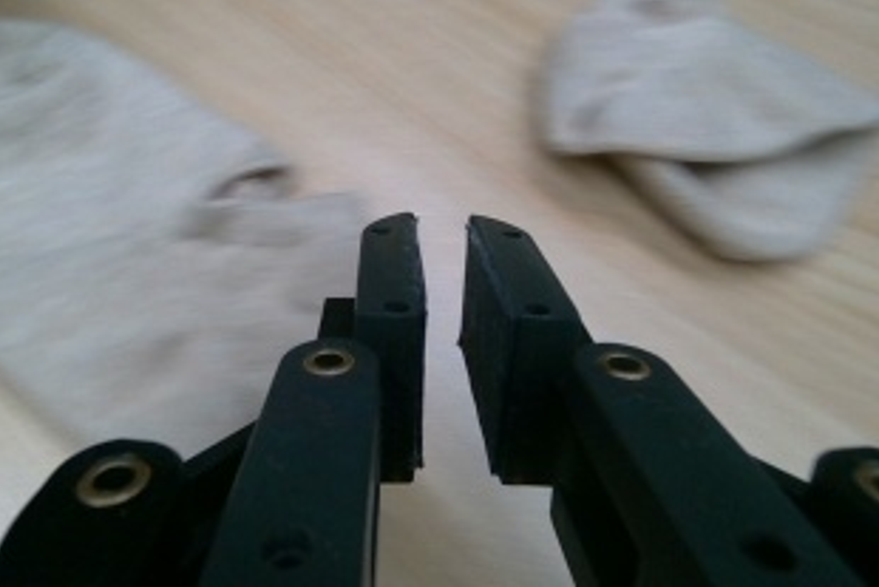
Width of the fabric at (735,129) please.
Answer:
approximately 9.4 cm
